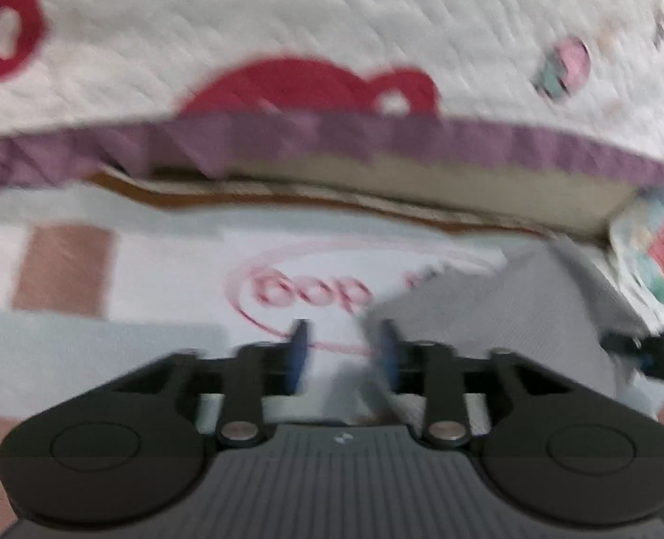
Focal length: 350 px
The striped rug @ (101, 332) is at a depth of 16.3 centimeters.
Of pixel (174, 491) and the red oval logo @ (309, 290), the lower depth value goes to pixel (174, 491).
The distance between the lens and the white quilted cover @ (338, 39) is 19.8 centimeters.
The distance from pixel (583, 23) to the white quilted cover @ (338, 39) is 23.9 centimeters.
